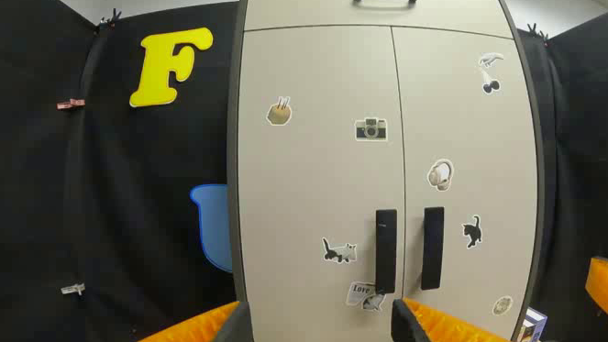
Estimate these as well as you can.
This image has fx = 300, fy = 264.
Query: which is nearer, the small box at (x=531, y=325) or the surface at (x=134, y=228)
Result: The small box at (x=531, y=325).
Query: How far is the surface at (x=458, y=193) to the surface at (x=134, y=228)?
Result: Around 92.2 centimeters.
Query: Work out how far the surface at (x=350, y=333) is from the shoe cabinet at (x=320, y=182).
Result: Around 30.5 centimeters.
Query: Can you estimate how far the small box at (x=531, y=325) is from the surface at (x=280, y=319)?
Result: Around 55.6 centimeters.
